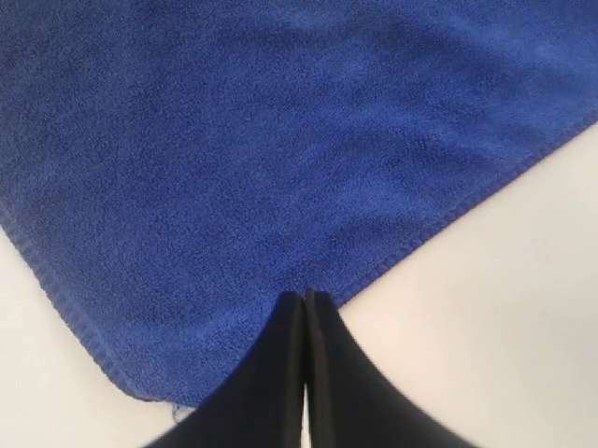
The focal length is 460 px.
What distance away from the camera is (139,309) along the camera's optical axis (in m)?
0.185

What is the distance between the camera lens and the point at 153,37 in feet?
0.623

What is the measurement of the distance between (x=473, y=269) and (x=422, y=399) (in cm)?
6.0

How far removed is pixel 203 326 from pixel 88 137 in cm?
9.0

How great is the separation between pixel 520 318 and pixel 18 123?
8.84 inches

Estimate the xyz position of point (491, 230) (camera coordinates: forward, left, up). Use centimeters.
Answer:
(20.2, -8.5, -1.2)

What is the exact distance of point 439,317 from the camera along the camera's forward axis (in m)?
0.198

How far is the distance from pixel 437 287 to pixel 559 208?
0.065 m

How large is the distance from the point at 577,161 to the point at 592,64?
0.050 m

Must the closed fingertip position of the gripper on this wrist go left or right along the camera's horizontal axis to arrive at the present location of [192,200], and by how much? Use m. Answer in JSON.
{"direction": "left", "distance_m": 0.045}

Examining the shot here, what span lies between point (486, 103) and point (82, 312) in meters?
0.194

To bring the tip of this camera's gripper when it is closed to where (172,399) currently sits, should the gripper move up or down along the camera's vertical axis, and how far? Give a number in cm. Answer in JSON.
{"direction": "down", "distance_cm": 4.5}

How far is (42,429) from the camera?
0.179m

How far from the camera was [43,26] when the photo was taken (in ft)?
0.610

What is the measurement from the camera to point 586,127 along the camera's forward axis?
210 mm

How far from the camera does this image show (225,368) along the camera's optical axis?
18.7 cm

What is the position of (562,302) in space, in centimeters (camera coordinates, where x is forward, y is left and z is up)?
(20.5, -11.7, -4.4)

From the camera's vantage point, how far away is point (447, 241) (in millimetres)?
201

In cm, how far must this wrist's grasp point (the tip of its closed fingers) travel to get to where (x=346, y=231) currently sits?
8.1

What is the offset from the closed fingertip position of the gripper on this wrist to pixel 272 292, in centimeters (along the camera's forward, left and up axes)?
(7.3, 1.2, -0.5)

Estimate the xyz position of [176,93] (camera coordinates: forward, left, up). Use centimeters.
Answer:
(19.3, 5.0, 4.6)

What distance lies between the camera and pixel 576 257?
206 mm
